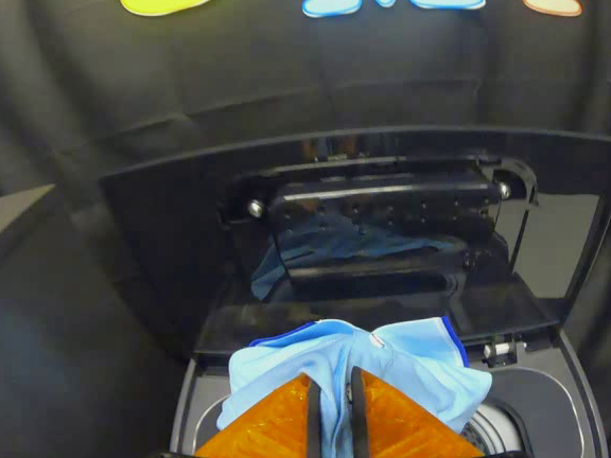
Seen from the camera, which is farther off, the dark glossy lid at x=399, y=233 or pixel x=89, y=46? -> It would be pixel x=89, y=46.
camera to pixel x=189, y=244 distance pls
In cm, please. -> Depth: 21.8 cm.
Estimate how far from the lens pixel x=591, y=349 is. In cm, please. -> Roughly 62.5 cm.
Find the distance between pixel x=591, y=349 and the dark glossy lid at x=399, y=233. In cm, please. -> Straight line: 91.5 cm.
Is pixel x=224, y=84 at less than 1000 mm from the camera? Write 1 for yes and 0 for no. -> 1
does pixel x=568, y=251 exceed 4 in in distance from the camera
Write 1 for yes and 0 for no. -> 1
